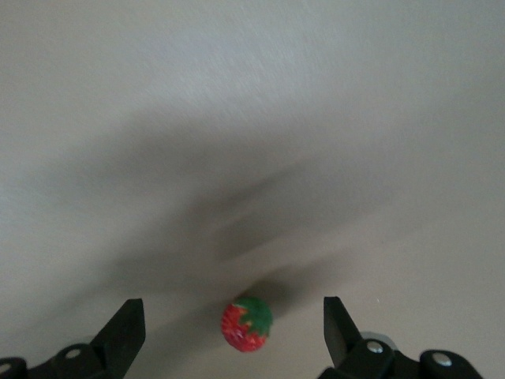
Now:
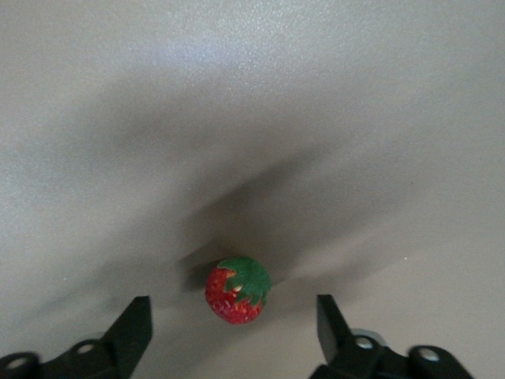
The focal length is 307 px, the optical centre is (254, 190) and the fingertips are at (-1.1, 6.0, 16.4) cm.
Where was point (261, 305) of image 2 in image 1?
[266, 336]
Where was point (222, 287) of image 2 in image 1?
[236, 321]
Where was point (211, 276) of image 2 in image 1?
[227, 312]
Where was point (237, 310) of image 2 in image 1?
[247, 340]
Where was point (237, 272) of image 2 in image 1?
[248, 310]
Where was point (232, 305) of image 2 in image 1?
[244, 336]
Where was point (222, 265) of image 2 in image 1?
[235, 303]
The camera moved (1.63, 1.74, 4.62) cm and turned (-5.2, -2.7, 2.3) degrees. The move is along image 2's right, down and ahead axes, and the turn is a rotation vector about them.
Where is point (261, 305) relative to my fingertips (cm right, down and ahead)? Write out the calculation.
In image 1: (266, 336)
Lens distortion: small
Without the rotation = (266, 336) rotated by (5.2, 2.7, -2.3) degrees = (285, 303)
Parallax in x = 285 - 261 = 24 px
Pixels from centre = 285 - 254 = 31 px
Depth = (focal length * move right - pixels from centre * move ahead) / parallax = (307 * 1.63 - 31 * 4.62) / 24 = (500.41 - 143.22) / 24 = 357.19 / 24 = 14.9 cm
Right of the camera = (x - centre x) * depth / focal length = (261 - 254) * 14.9 / 307 = 0.3 cm
Down from the camera = (y - centre y) * depth / focal length = (305 - 190) * 14.9 / 307 = 5.6 cm
From the fingertips = (right, down, depth) - fingertips = (0.3, 5.6, 14.9) - (-1.1, 6.0, 16.4) = (1.4, -0.4, -1.5) cm
If I closed now, would that point be between the fingertips? yes
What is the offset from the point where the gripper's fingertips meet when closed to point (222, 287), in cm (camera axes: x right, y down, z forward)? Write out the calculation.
In image 1: (236, 321)
Lens distortion: small
Without the rotation = (236, 321) rotated by (5.2, 2.7, -2.3) degrees = (255, 289)
Parallax in x = 255 - 222 = 33 px
Pixels from centre = 255 - 254 = 1 px
Depth = (focal length * move right - pixels from centre * move ahead) / parallax = (307 * 1.63 - 1 * 4.62) / 33 = (500.41 - 4.62) / 33 = 495.79 / 33 = 15.0 cm
Right of the camera = (x - centre x) * depth / focal length = (222 - 254) * 15.0 / 307 = -1.6 cm
Down from the camera = (y - centre y) * depth / focal length = (287 - 190) * 15.0 / 307 = 4.7 cm
From the fingertips = (right, down, depth) - fingertips = (-1.6, 4.7, 15.0) - (-1.1, 6.0, 16.4) = (-0.5, -1.3, -1.4) cm
If I closed now, would that point be between the fingertips? maybe
